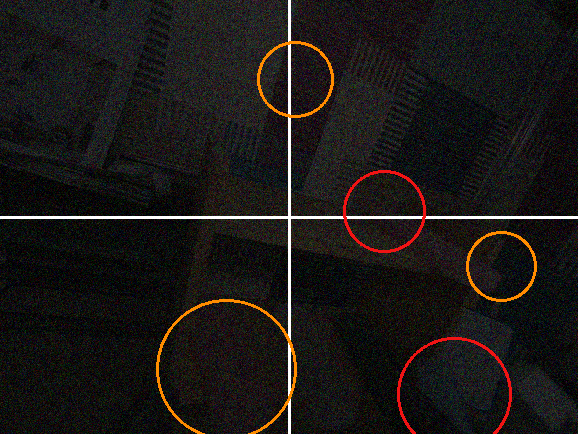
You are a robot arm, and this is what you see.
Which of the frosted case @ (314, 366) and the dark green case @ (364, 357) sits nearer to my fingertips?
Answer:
frosted case
